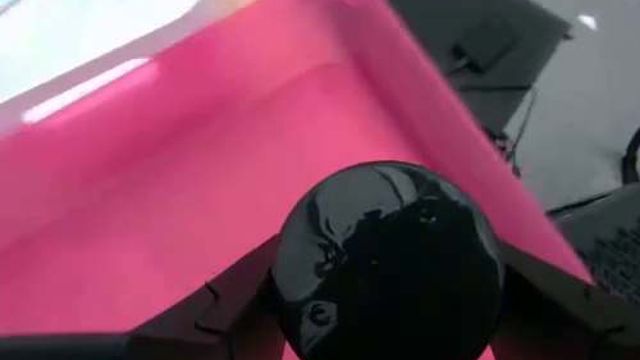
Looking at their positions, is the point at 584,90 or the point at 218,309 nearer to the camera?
the point at 218,309

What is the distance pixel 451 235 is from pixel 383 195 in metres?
0.01

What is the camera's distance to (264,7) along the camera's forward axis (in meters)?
0.19

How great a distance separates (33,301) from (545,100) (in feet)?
3.96

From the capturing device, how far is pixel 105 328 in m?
0.22

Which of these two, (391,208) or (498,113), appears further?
(498,113)

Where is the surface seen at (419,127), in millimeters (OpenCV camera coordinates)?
(51, -27, 211)

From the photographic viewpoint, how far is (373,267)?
0.08 meters

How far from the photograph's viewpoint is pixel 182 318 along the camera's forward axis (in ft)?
0.21

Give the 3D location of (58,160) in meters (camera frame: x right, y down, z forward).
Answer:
(-0.122, -0.009, 0.199)

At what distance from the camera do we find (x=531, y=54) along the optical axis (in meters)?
0.62

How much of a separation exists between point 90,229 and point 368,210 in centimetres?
20.4

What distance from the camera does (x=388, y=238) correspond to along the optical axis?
0.08 m

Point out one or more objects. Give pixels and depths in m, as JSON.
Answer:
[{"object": "round black lid", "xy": [385, 282], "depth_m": 0.075}]

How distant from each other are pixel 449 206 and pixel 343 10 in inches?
5.72

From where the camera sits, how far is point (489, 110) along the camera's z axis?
1.992 feet

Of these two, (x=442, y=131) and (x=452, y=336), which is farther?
(x=442, y=131)

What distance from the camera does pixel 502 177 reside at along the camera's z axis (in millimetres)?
164
